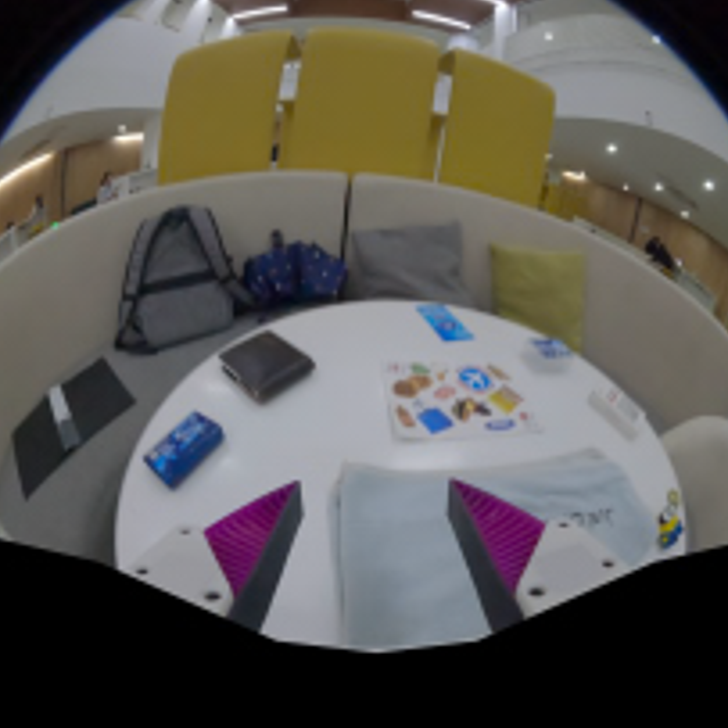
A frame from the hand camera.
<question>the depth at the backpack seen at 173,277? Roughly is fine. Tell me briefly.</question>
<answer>It's roughly 837 millimetres from the lens.</answer>
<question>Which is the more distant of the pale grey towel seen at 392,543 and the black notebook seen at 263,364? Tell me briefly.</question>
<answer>The black notebook sits farther back.</answer>
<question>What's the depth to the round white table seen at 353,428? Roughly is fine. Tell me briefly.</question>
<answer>368 millimetres from the camera.</answer>
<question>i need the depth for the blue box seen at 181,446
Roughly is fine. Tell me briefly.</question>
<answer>Around 288 millimetres.</answer>
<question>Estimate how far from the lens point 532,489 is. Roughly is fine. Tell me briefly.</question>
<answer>295 millimetres, roughly.</answer>
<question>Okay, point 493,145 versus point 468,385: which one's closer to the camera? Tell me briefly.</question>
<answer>Should be point 468,385.</answer>
